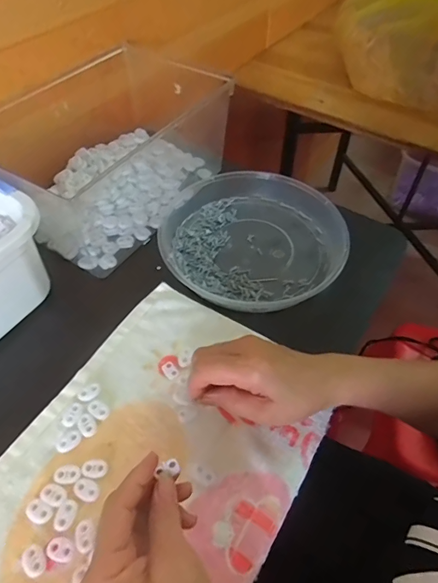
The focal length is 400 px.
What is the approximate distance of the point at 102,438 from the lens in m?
0.376

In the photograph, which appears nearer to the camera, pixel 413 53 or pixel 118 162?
pixel 118 162

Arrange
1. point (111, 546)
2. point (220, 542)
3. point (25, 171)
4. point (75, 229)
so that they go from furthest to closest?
point (25, 171), point (75, 229), point (220, 542), point (111, 546)

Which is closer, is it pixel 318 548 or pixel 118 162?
pixel 318 548

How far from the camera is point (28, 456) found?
1.211 ft

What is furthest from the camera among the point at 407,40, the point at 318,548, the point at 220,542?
the point at 407,40

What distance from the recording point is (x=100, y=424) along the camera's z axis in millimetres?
383

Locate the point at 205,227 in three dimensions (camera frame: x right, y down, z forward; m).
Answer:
(-0.019, -0.088, 0.540)

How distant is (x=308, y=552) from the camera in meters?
0.459

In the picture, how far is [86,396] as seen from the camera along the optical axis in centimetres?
39.6

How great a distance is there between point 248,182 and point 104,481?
1.368ft

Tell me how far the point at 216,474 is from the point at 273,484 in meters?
0.050

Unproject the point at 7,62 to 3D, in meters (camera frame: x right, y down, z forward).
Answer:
(-0.258, -0.280, 0.475)

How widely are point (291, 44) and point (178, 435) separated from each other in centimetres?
103.2

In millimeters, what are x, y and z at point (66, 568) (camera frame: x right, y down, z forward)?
(-117, 212, 319)

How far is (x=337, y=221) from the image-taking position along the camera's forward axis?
0.512m

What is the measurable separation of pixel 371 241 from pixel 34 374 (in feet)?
3.849

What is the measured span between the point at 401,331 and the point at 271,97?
565 millimetres

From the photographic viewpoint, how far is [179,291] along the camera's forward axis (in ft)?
1.605

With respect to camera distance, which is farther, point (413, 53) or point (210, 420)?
point (413, 53)

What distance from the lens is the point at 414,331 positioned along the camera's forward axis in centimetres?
76.1

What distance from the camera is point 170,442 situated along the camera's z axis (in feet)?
1.233

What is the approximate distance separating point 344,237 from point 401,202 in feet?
4.928
